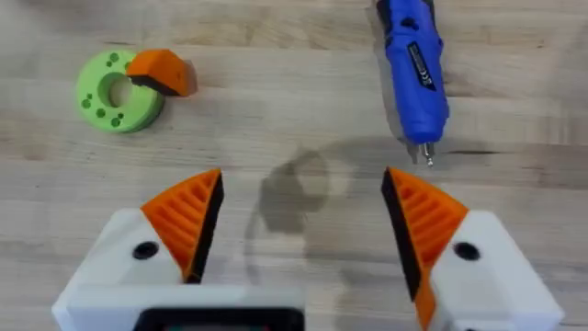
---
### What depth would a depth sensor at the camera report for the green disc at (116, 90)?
around 37.2 cm

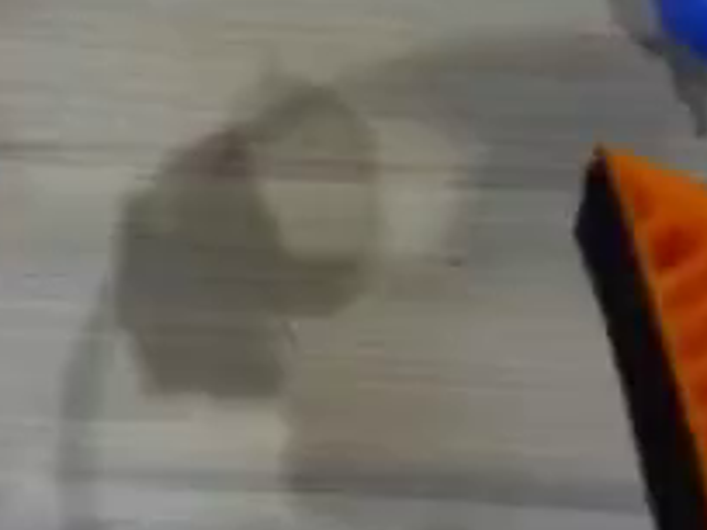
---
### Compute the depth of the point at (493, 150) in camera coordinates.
around 36.1 cm

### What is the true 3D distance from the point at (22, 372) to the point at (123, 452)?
around 3.7 cm

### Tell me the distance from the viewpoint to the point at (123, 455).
around 36.7 cm

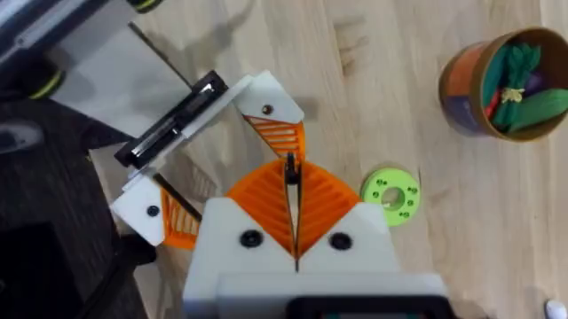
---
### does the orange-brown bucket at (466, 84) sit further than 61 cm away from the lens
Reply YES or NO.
NO

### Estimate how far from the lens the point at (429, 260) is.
around 53.1 cm

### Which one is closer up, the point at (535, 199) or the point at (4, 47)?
the point at (4, 47)

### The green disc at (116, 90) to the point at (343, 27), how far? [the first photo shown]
around 25.9 cm

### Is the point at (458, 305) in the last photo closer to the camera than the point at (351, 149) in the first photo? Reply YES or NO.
NO

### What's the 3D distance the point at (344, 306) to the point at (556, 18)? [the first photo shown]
around 37.7 cm

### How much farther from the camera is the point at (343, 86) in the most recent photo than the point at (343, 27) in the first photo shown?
10.0 cm

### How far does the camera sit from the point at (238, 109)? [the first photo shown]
around 36.7 cm

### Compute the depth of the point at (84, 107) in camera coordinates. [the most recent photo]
around 18.6 cm

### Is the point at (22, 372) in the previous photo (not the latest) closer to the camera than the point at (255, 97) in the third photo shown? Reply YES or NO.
NO

